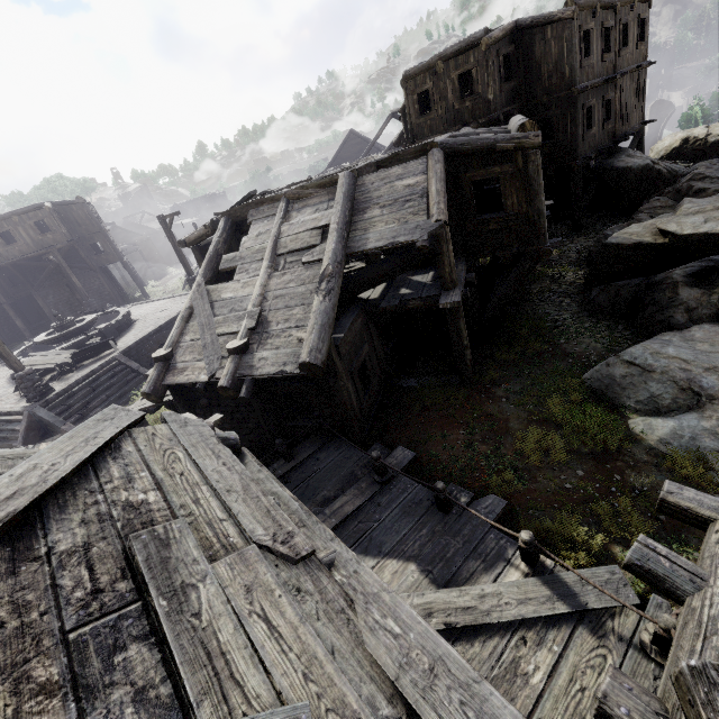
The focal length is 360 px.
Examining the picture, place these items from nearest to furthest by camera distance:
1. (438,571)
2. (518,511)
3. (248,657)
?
(248,657) → (438,571) → (518,511)

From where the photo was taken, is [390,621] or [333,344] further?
[333,344]

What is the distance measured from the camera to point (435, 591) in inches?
207

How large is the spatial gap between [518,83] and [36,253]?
3478 cm

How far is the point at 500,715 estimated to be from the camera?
1.92 m

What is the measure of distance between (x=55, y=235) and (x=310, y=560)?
36690 millimetres

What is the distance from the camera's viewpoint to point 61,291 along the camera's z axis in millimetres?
31234

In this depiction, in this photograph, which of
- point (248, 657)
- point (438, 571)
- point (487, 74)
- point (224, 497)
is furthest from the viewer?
point (487, 74)

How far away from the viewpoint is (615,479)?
6.38 metres

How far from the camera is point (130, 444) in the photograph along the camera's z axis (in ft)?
11.9

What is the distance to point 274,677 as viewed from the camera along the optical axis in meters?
2.05

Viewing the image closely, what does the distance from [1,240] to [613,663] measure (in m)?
39.6

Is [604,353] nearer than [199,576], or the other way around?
[199,576]

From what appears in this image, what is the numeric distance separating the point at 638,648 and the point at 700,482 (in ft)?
10.6

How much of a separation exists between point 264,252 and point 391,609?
9372 millimetres

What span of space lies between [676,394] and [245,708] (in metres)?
8.73

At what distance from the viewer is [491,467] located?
7.39 m

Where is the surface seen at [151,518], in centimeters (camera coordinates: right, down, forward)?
(-167, 128, 289)

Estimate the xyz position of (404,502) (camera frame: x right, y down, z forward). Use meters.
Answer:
(0.87, 2.74, 6.88)

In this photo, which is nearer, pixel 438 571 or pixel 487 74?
pixel 438 571

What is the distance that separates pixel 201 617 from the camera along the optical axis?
2.21m

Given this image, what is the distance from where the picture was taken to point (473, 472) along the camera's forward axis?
743cm

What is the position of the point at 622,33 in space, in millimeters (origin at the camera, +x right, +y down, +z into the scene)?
(12721, -15759, 17359)
